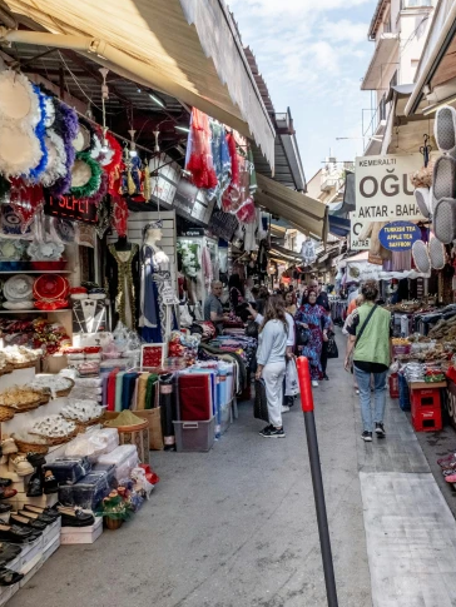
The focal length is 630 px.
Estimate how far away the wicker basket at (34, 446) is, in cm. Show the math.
Edge pixels: (15, 444), (49, 448)
Real size ≈ 26.0 cm
Apparent size = √((49 − 15)² + (448 − 444)²) = 34 px
Depth = focal length × real size ÷ apparent size = 630 × 26.0 ÷ 34 = 481.8 cm
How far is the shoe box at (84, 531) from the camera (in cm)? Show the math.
Edge pixels: (60, 540), (102, 527)
Real size ≈ 33.5 cm
Apparent size = √((102 − 60)² + (540 − 527)²) = 44 px
Depth = focal length × real size ÷ apparent size = 630 × 33.5 ÷ 44 = 479.7 cm
